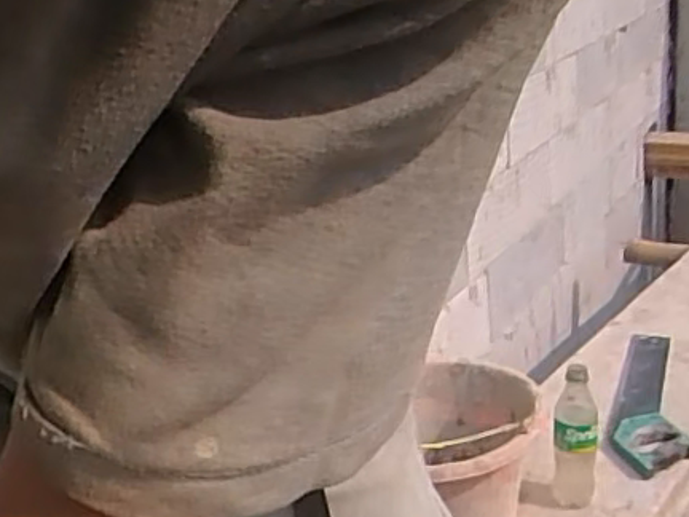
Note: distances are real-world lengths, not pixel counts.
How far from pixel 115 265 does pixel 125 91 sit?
48 mm

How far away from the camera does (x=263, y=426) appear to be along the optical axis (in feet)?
0.815

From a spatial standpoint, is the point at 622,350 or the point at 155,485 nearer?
the point at 155,485

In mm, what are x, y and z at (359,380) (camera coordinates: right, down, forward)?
(5, 37, 271)

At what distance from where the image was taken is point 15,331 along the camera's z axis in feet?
0.825

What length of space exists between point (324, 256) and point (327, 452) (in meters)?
0.076

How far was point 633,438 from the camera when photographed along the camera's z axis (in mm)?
1427

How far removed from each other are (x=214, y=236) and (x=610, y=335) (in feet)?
5.651

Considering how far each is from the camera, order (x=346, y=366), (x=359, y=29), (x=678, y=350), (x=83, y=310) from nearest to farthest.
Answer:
(x=359, y=29)
(x=83, y=310)
(x=346, y=366)
(x=678, y=350)

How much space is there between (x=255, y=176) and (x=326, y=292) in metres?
0.042

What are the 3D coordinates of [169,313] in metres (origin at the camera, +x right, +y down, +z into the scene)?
(-0.043, 0.014, 0.222)

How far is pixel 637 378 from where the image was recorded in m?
1.619

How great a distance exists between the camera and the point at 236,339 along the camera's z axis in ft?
0.751

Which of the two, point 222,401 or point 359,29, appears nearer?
point 359,29

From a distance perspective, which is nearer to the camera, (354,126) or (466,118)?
(354,126)

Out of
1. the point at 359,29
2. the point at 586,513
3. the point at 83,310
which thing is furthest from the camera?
the point at 586,513

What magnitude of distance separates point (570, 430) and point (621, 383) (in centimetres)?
43.3

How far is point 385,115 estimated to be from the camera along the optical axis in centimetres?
21.1

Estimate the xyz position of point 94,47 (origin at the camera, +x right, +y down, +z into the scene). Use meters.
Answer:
(-0.053, -0.045, 0.191)

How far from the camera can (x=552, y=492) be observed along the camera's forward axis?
1.286m

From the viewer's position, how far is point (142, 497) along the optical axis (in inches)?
9.51

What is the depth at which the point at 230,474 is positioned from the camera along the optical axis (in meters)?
0.250
